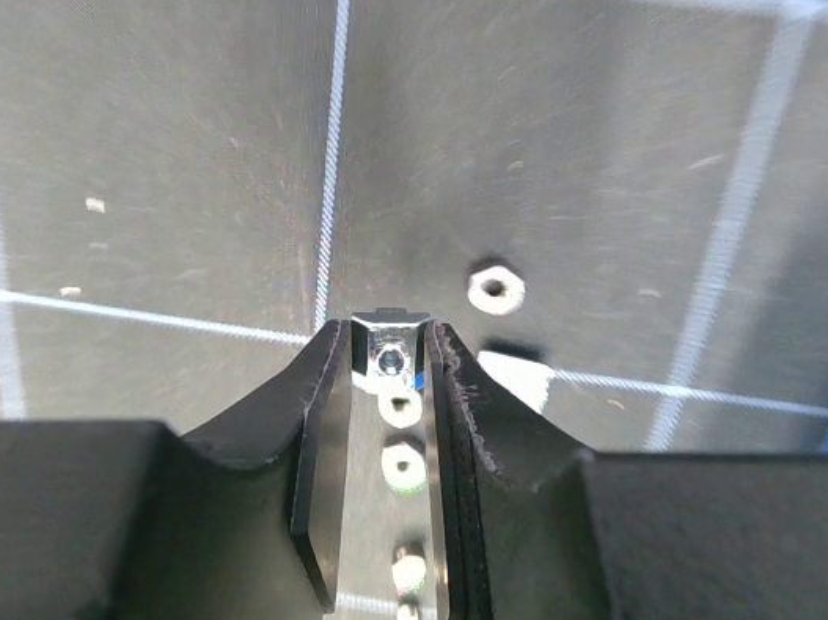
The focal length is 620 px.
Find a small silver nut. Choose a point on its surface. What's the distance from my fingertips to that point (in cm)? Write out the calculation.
Where the fingertips would meet: at (388, 337), depth ~ 14.9 cm
Small silver nut: at (497, 291), depth ~ 17.6 cm
Ahead = object depth - fingertip depth = 17.6 - 14.9 = 2.7 cm
Right of the fingertips ~ 3.1 cm
Down from the fingertips ~ -1.0 cm
Total distance = sqrt(ahead**2 + right**2 + down**2) = sqrt(2.7**2 + 3.1**2 + (-1.0)**2) = 4.2 cm
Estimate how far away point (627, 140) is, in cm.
15.8
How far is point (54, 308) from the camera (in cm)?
19.2
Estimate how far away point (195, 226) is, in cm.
17.8
